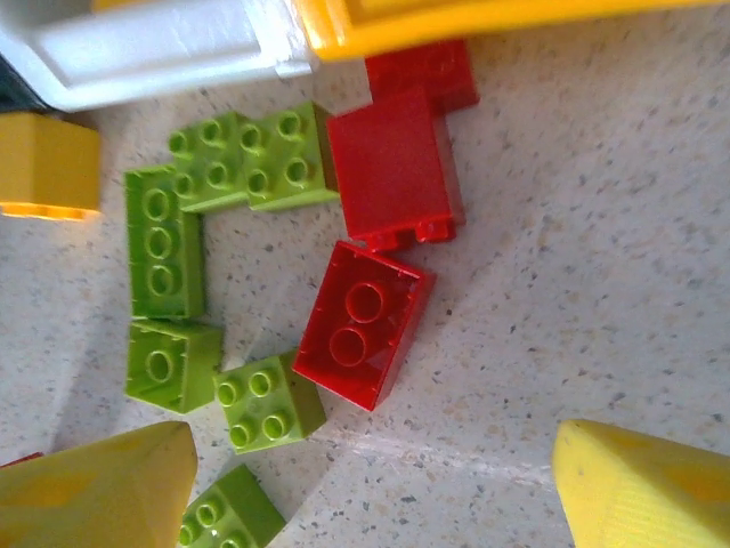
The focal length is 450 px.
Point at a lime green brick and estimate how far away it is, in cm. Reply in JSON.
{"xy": [272, 405], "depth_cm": 16.2}
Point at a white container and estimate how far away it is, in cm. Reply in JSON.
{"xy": [84, 59], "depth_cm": 16.0}
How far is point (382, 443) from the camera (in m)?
0.168
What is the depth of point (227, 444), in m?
0.194
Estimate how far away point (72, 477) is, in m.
0.069
